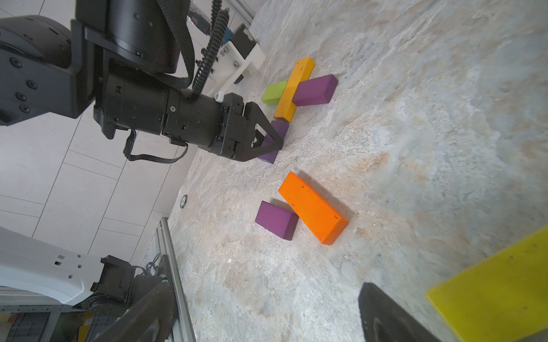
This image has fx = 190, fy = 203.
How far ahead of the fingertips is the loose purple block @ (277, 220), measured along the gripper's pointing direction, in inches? Still 4.9in.
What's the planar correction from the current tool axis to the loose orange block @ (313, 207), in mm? The in-plane displacement from the gripper axis to the loose orange block @ (313, 207) amounts to 47mm right and 22mm down.
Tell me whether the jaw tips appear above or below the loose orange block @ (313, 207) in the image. The jaw tips appear below the loose orange block @ (313, 207) in the image.
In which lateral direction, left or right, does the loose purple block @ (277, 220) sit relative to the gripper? It's right for the loose purple block @ (277, 220).
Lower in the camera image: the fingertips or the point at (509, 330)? In the camera image, the point at (509, 330) appears lower than the fingertips.
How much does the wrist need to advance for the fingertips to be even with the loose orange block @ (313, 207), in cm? Estimated 10.3cm.
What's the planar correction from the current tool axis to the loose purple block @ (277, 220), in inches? The alignment correction needed for the loose purple block @ (277, 220) in the tool frame is 0.5in right and 2.2in down.
